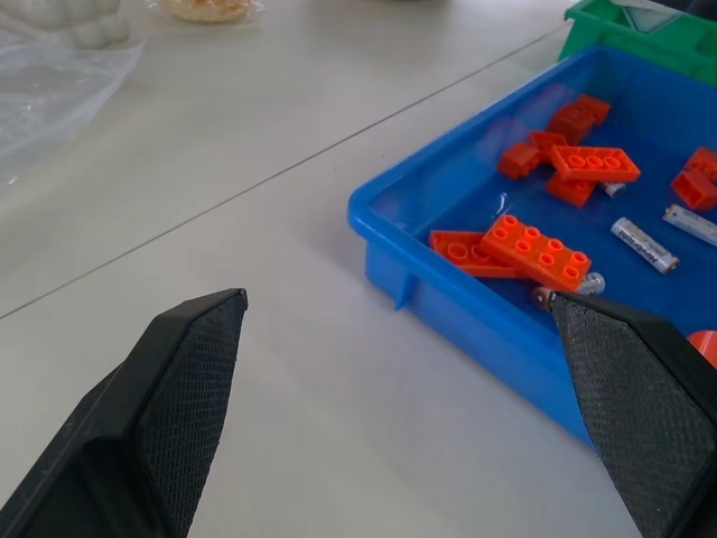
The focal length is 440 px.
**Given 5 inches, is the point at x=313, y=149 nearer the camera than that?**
No.

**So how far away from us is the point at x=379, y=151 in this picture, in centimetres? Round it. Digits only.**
34

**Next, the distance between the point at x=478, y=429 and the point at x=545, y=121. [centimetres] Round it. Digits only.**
27

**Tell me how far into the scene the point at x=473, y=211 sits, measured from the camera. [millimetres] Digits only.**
303

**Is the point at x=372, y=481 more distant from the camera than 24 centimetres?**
No.

